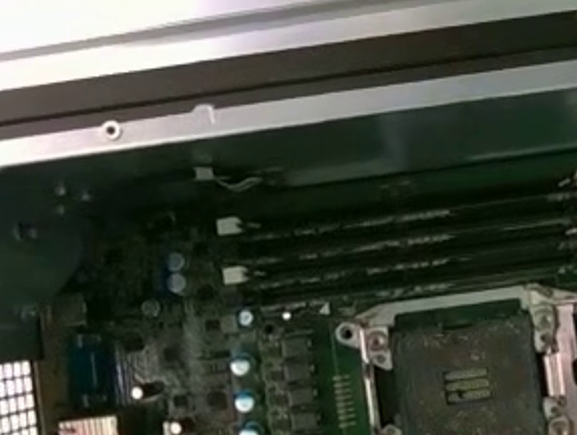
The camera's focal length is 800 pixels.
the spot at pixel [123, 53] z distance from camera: 38.1 centimeters.
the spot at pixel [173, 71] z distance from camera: 19.9 centimeters.
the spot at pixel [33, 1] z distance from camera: 39.0 centimeters.
